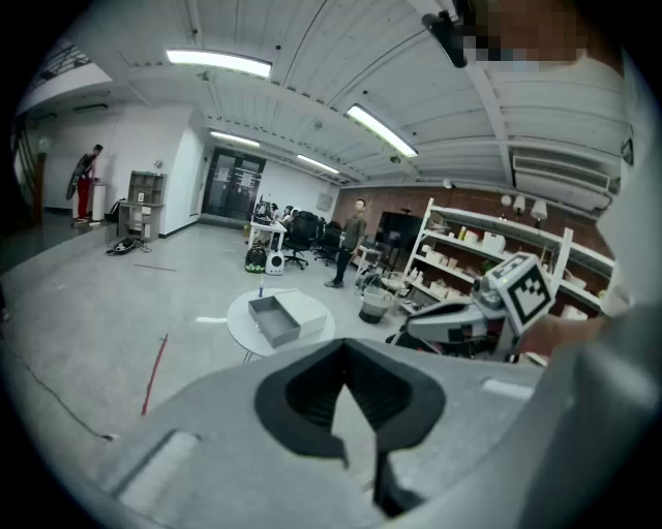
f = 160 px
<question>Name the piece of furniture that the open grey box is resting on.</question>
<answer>The round white table</answer>
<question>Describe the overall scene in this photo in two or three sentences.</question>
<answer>A wide fisheye view shows a large indoor workspace with a pale floor, white walls, a brick wall and long ceiling lights. A gripper with dark jaws fills the foreground, with a small round table, office chairs and loaded white shelves beyond it. A few people are in the room, including one standing near the desks and another at the far left.</answer>
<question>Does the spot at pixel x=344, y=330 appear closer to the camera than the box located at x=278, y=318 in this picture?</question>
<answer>No.</answer>
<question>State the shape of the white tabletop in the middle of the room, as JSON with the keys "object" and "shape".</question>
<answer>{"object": "white tabletop", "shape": "round"}</answer>
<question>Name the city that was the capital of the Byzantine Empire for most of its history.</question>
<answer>Constantinople</answer>
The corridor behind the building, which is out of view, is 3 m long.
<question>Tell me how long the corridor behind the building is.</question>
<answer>3 m</answer>
